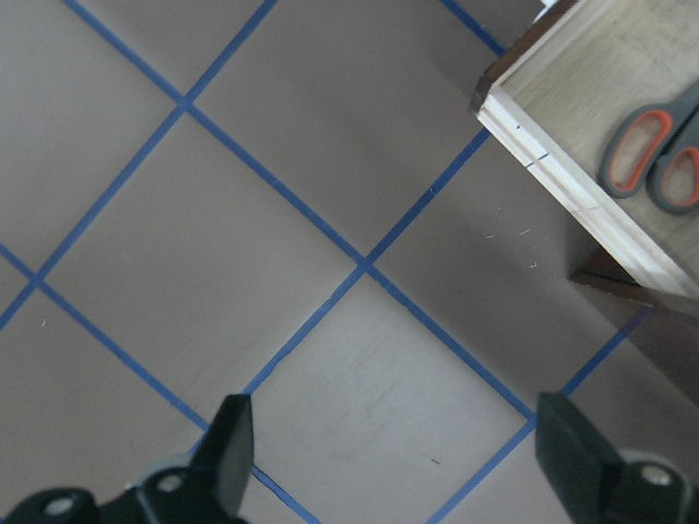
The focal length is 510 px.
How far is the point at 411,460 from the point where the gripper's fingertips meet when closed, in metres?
0.386

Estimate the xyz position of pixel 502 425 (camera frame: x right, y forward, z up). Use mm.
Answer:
(150, 510, -166)

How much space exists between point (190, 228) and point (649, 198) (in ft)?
1.343

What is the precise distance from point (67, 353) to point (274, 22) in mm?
398

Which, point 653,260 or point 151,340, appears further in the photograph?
point 151,340

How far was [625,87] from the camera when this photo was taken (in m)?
0.375

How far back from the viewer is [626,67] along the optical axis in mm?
375

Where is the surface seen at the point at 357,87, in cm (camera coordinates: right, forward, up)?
(0.3, 49.7, 17.0)

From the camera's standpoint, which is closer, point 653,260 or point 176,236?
point 653,260

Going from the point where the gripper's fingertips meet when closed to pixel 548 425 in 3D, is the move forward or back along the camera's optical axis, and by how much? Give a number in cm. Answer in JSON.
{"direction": "back", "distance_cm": 2.1}

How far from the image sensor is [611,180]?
374mm

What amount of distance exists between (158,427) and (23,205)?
0.875 feet

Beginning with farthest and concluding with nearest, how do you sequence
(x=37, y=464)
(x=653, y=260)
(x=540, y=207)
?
(x=37, y=464), (x=540, y=207), (x=653, y=260)

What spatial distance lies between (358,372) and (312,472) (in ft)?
0.375

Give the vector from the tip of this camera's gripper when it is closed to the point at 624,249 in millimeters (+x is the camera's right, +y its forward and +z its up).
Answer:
(184, 206, 67)

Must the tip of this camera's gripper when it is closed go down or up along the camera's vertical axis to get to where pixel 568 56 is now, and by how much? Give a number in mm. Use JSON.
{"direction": "up", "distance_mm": 212}

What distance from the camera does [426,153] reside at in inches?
19.59

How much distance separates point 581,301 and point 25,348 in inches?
22.47

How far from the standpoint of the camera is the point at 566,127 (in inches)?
15.04

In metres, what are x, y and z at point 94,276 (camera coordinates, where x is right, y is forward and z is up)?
(-0.268, 0.520, -0.017)

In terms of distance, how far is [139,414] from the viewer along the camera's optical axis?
1.718 ft

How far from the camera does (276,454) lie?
519 millimetres

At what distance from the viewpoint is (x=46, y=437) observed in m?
0.532

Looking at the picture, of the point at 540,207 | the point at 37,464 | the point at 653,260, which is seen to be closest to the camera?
the point at 653,260

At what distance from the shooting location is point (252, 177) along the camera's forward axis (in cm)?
50.6

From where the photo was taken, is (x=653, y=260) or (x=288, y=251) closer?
(x=653, y=260)

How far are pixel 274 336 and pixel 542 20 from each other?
364 mm
